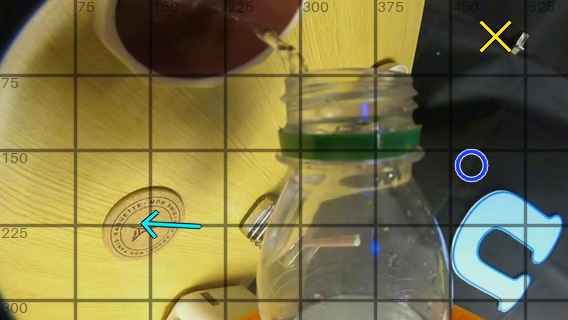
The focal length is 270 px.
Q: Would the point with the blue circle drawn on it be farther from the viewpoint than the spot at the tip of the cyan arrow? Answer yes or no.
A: Yes.
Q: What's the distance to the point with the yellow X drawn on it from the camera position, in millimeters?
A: 593
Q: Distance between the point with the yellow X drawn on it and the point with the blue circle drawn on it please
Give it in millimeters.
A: 545
